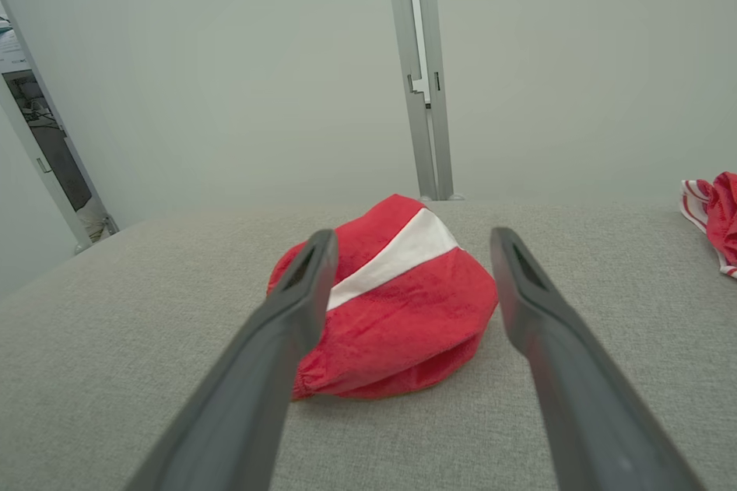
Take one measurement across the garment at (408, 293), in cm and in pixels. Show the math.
Real size ≈ 12.6 cm
Opposite edges: (381, 396), (431, 212)
Apparent size = √((431 - 381)² + (396 - 212)²) = 191 px
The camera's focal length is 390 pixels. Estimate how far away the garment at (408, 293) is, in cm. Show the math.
Depth = focal length × real size / apparent size = 390 × 12.6 / 191 = 25.7 cm
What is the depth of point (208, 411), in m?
0.06
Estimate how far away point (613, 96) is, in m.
0.69
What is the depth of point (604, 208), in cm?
44.0
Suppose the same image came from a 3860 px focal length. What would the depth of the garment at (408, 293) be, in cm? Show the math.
Depth = focal length × real size / apparent size = 3860 × 12.6 / 191 = 254.6 cm
